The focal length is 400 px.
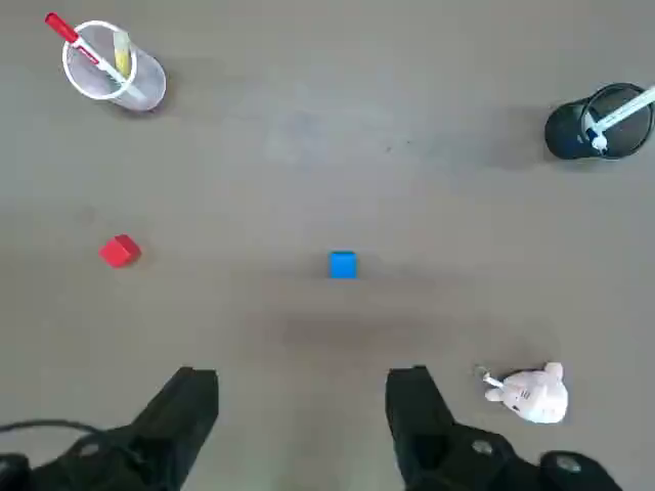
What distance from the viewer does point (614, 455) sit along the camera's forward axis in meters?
0.660

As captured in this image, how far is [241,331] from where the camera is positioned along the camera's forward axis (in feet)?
2.063

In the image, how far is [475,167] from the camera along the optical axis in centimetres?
58.7

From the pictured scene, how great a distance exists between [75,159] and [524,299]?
0.720 meters

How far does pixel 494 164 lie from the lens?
1.922ft

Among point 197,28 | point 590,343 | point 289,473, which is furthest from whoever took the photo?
point 289,473

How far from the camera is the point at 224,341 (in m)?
0.632

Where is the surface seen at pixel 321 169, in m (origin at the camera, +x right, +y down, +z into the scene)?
(-0.013, -0.120, 0.588)

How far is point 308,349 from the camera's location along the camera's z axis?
632 millimetres

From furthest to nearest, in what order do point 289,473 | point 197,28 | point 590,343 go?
1. point 289,473
2. point 590,343
3. point 197,28

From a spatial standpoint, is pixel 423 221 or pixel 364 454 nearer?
pixel 423 221

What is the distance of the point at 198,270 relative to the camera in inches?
24.17

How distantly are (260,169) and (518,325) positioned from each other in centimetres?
47.0

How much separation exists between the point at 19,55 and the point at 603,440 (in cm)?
108.6

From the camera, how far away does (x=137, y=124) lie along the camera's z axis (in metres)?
0.580

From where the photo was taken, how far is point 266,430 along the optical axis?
0.656 meters

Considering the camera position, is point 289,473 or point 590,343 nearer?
point 590,343

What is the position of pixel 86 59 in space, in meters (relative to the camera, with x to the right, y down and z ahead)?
(-0.302, -0.235, 0.485)

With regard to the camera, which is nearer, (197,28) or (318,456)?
(197,28)

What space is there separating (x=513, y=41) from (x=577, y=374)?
1.726 feet

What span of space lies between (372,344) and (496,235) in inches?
10.08

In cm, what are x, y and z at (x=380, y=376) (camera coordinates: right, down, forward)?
(8.0, 20.5, 63.8)

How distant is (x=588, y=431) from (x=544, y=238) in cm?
33.9
